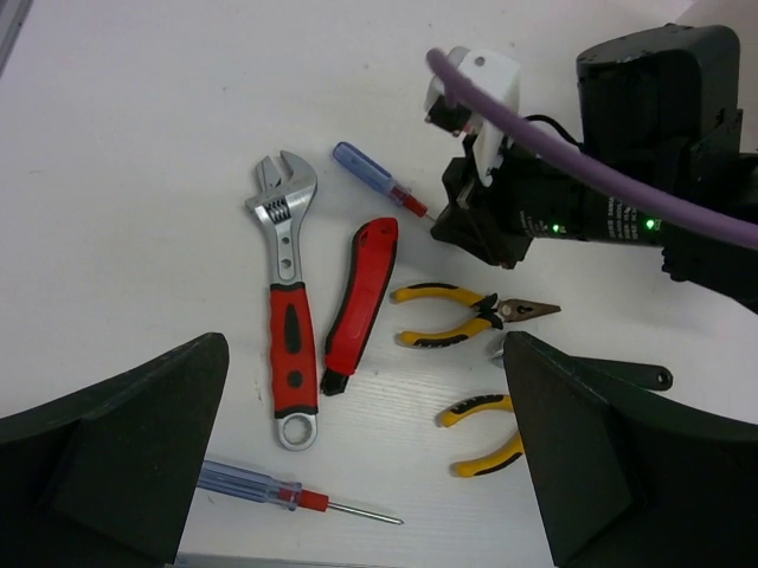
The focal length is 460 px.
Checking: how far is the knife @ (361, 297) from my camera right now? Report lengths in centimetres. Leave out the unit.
38.3
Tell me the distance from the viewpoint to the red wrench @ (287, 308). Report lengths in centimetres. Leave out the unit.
37.2
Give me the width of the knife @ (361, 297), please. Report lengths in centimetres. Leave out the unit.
3.1
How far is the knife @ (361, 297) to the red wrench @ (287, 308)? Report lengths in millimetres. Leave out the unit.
61
